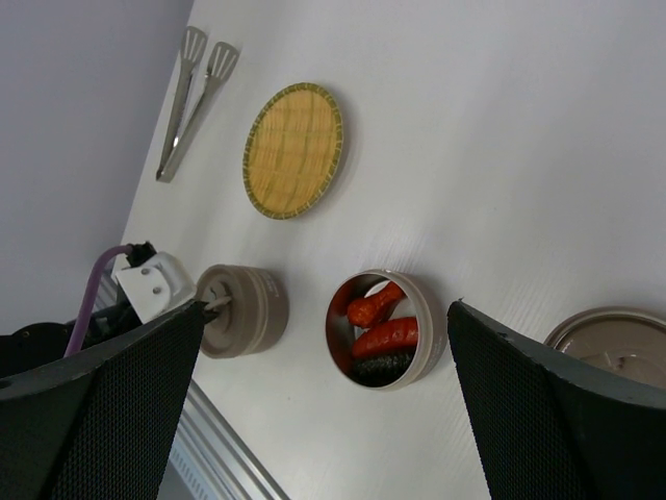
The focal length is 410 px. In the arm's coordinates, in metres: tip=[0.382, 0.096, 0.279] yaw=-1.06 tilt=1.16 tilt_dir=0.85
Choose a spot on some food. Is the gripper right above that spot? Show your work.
Food: pixel (368, 311)
Spot straight below the gripper: (510, 316)
Gap right in the picture ≈ -0.127 m
Gap up in the picture ≈ 0.006 m
Picture right, in the arm's axes = (cos(yaw), sin(yaw)) = (cos(-1.06), sin(-1.06)) = (0.489, -0.872)
Picture up, in the arm's axes = (-sin(yaw), cos(yaw)) = (0.872, 0.489)
Move = gap right × picture right + gap up × picture up = -0.127 × (0.489, -0.872) + 0.006 × (0.872, 0.489) = (-0.057, 0.114) m
New position = tip + move = (0.382, 0.096) + (-0.057, 0.114) = (0.325, 0.210) m
Distance to move = √((-0.057)² + 0.114²) = 0.127 m
Lined up (within 0.02 m)? 0.127 ≥ 0.02, so no
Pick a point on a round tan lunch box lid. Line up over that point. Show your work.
Round tan lunch box lid: pixel (620, 341)
Spot straight below the gripper: (510, 316)
Gap right in the picture ≈ 0.079 m
Gap up in the picture ≈ -0.018 m
Picture right, in the arm's axes = (cos(yaw), sin(yaw)) = (cos(-1.06), sin(-1.06)) = (0.489, -0.872)
Picture up, in the arm's axes = (-sin(yaw), cos(yaw)) = (0.872, 0.489)
Move = gap right × picture right + gap up × picture up = 0.079 × (0.489, -0.872) + (-0.018) × (0.872, 0.489) = (0.023, -0.078) m
New position = tip + move = (0.382, 0.096) + (0.023, -0.078) = (0.405, 0.018) m
Distance to move = √(0.023² + (-0.078)²) = 0.081 m
Lined up already (within 0.02 m)? 0.081 ≥ 0.02, so no
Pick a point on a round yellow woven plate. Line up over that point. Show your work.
Round yellow woven plate: pixel (295, 141)
Spot straight below the gripper: (510, 316)
Gap right in the picture ≈ -0.254 m
Gap up in the picture ≈ 0.233 m
Picture right, in the arm's axes = (cos(yaw), sin(yaw)) = (cos(-1.06), sin(-1.06)) = (0.489, -0.872)
Picture up, in the arm's axes = (-sin(yaw), cos(yaw)) = (0.872, 0.489)
Move = gap right × picture right + gap up × picture up = -0.254 × (0.489, -0.872) + 0.233 × (0.872, 0.489) = (0.079, 0.335) m
New position = tip + move = (0.382, 0.096) + (0.079, 0.335) = (0.461, 0.431) m
Distance to move = √(0.079² + 0.335²) = 0.344 m
Lined up already (within 0.02 m)? 0.344 ≥ 0.02, so no
